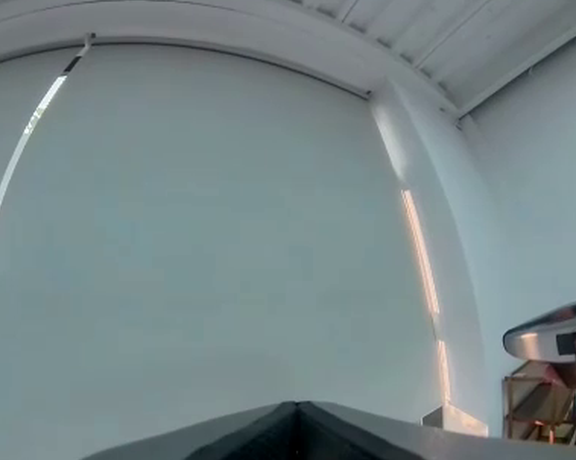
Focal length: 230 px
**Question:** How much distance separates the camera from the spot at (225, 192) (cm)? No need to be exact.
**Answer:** It's 77cm away.

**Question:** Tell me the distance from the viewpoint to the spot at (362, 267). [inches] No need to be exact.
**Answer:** It's about 35in away.

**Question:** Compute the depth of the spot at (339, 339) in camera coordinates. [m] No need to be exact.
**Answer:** 0.70m from the camera.

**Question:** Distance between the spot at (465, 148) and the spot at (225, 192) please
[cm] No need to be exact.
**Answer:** It's about 200cm.

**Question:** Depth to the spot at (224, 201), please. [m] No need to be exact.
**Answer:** That's 0.76m.

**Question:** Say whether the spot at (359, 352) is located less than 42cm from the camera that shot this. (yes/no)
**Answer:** No

